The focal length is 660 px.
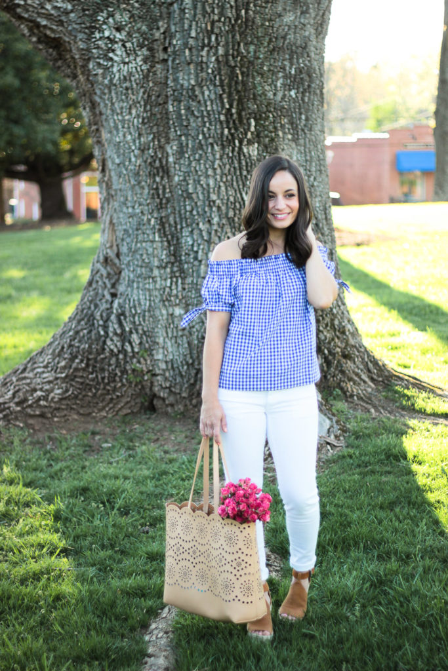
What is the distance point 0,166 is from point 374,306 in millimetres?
20332

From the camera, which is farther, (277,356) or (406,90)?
(406,90)

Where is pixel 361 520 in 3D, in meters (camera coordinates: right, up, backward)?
(0.76, -1.02, -3.63)

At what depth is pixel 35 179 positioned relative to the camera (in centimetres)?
2753

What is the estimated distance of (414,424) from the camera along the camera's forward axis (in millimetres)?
4879

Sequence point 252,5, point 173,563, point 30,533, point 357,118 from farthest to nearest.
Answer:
point 357,118
point 252,5
point 30,533
point 173,563

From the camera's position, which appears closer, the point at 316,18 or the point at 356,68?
the point at 316,18

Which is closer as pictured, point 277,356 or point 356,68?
point 277,356

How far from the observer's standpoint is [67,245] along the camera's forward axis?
15.9 meters

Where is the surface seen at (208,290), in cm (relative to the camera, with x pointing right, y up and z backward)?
(-7, 19, -275)

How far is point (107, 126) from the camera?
4.96 metres

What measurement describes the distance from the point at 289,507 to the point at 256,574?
373 mm

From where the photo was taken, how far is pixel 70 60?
16.4ft

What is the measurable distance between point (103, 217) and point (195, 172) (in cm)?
102

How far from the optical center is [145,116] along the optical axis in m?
4.77

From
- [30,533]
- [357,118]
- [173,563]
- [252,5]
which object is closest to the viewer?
[173,563]

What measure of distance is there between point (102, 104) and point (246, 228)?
106 inches

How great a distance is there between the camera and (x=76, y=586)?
3223 mm

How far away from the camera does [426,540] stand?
3.38 metres

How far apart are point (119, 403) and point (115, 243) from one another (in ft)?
4.16

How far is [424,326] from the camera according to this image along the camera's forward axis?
769cm

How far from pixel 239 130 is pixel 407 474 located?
2.61 metres

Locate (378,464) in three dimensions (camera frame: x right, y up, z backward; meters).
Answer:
(1.01, -0.84, -4.32)
